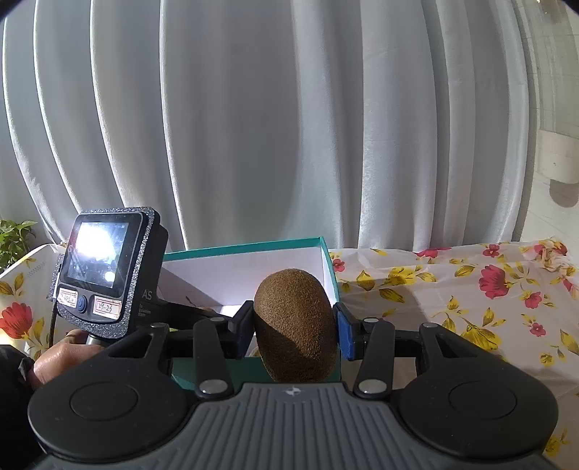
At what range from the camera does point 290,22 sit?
333 mm

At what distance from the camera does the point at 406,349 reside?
84 millimetres

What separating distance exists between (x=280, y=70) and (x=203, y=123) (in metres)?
0.153

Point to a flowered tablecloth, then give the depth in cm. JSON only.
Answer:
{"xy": [452, 289], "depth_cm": 38.1}

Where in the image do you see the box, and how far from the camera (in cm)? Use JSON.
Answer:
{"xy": [253, 246], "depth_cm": 38.2}

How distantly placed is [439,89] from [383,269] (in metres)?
0.339

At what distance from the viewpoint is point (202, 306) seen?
43.4 cm

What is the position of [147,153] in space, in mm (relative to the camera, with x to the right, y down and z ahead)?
(-261, -164, 419)

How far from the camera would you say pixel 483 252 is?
17.26 inches

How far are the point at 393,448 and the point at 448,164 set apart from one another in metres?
0.507

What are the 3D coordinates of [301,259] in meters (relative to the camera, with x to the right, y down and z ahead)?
(0.012, 0.022, 0.387)

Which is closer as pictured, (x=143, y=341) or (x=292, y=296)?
(x=143, y=341)

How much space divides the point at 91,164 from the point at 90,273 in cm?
45.6

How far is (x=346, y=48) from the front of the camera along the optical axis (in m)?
0.353

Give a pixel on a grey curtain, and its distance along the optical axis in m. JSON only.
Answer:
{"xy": [290, 127], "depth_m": 0.424}

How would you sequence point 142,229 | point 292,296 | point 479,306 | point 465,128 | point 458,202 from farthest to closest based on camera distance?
point 458,202 > point 465,128 > point 479,306 > point 142,229 > point 292,296

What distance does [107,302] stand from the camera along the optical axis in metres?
0.138

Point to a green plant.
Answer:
[15,235]

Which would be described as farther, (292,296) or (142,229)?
(142,229)

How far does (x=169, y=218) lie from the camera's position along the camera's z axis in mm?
488

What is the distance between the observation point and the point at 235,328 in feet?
0.331
